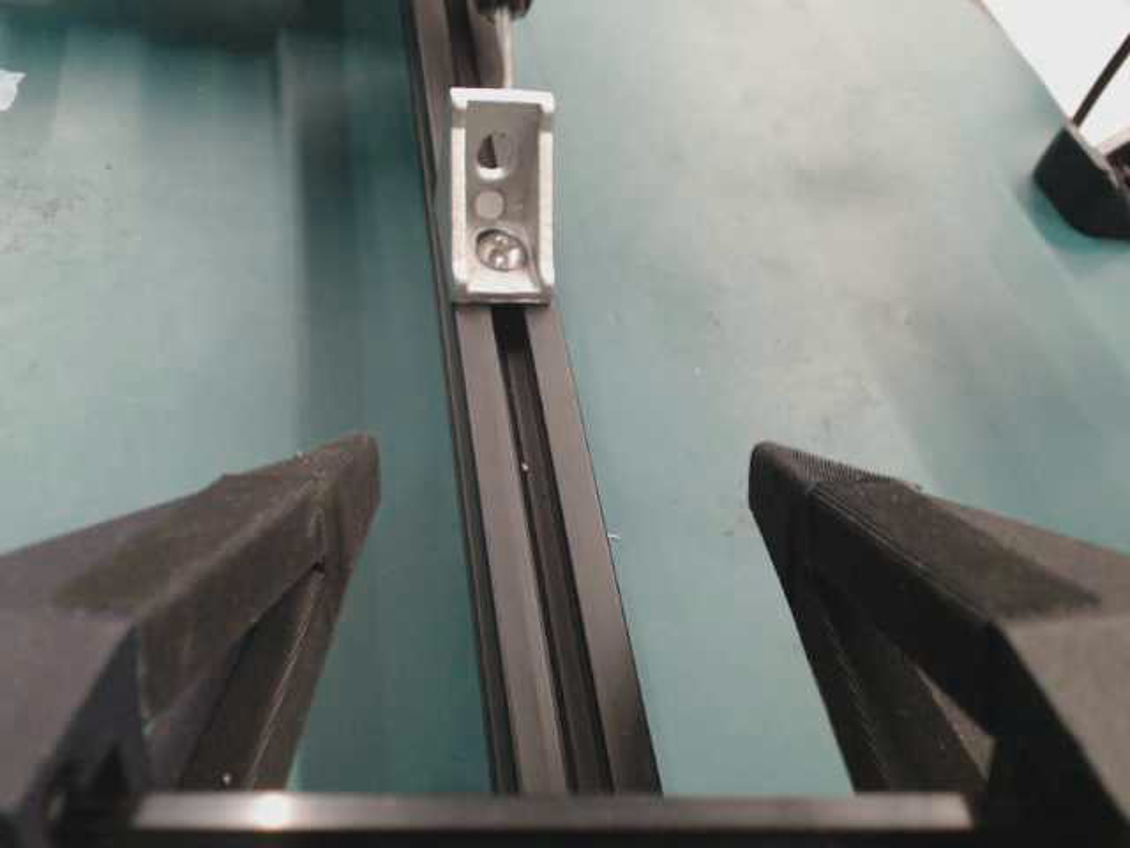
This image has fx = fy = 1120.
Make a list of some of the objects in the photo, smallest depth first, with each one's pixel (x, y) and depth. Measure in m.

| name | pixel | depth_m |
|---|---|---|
| silver metal corner bracket | [500, 149] | 0.208 |
| black plastic part | [1090, 189] | 0.316 |

